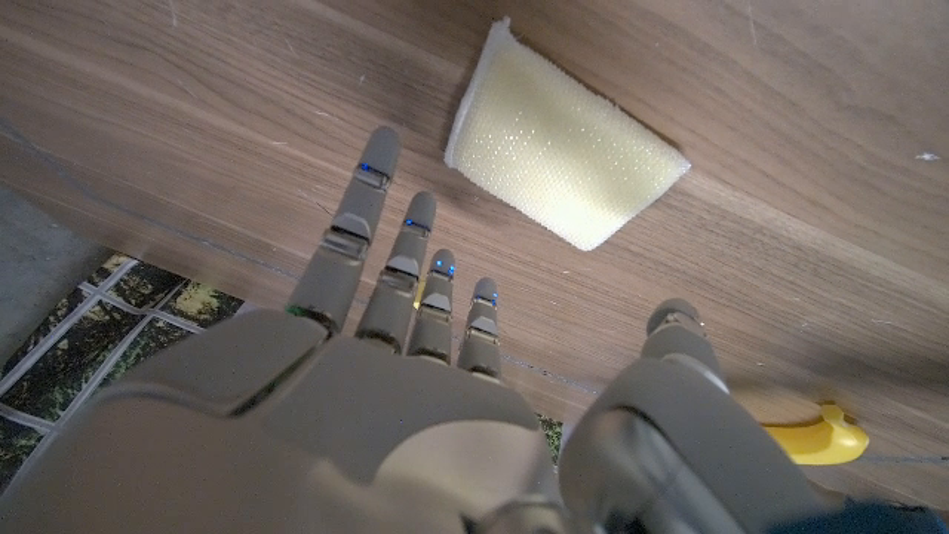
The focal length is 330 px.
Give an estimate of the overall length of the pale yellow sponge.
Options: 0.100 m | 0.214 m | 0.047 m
0.100 m
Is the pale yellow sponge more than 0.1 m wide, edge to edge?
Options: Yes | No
No
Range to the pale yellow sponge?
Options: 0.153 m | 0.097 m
0.153 m
